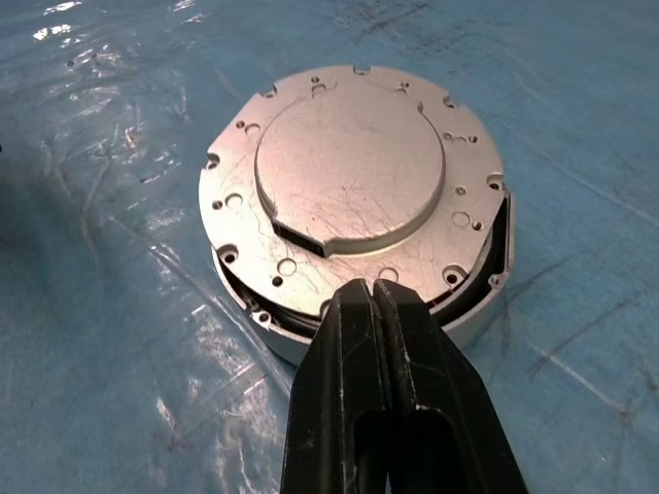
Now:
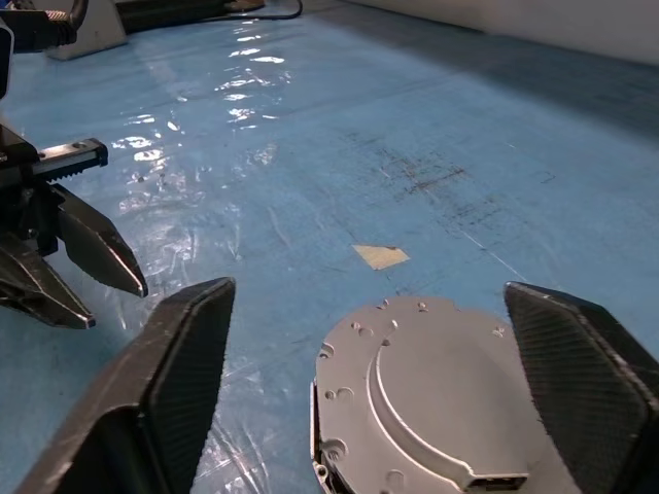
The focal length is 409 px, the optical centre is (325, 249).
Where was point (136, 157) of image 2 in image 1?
[62, 44]
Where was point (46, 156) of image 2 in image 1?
out of view
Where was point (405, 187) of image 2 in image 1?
[363, 29]
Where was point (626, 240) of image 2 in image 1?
[606, 42]
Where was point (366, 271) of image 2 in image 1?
hidden
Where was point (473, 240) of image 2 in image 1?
[440, 65]
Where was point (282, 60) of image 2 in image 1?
out of view
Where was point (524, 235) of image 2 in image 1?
[495, 53]
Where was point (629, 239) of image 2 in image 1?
[609, 41]
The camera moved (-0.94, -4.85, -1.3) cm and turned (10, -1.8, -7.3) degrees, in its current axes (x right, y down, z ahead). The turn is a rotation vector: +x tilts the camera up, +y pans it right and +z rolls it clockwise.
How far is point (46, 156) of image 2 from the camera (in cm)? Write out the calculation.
Same point in image 1: out of view, so can't triangulate
Depth by eye ≈ 18.3 cm
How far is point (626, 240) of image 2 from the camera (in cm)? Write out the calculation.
Same point in image 1: (606, 42)
Lens distortion: small
Corrected for the turn = (606, 42) rotated by (-10, 1.8, 7.3) degrees = (626, 157)
Shift in y = 157 − 240 = -83 px
Pixels from centre = 157 − 249 = -92 px
Depth = (focal length × move down − pixels from centre × move ahead) / shift = (409 × (-4.85) − (-92) × (-1.3)) / (-83) = (-1983.65 − 119.6) / (-83) = -2103.25 / (-83) = 25.3 cm
